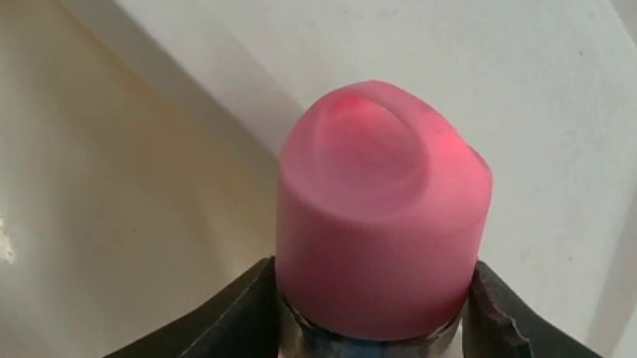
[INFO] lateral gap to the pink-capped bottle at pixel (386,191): 4 mm to the right.
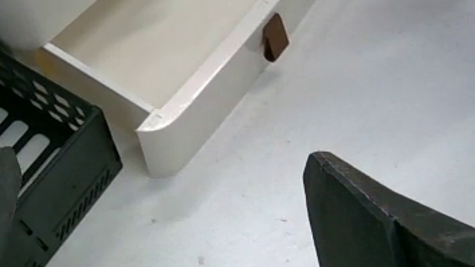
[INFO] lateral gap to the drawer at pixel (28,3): 95 mm to the left.
